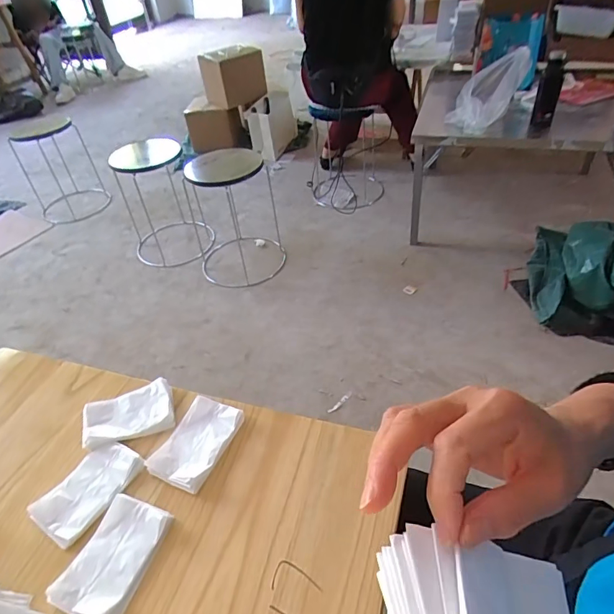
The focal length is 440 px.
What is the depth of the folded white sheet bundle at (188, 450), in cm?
63.0
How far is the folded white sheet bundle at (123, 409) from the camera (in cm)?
67.9
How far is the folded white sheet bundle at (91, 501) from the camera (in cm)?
58.9
